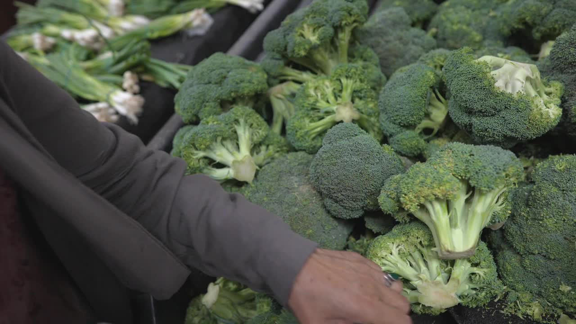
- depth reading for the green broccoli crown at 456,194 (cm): 50.6
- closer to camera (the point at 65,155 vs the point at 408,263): point at 65,155
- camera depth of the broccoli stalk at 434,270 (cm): 53.0
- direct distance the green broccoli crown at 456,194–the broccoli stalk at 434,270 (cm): 8.5
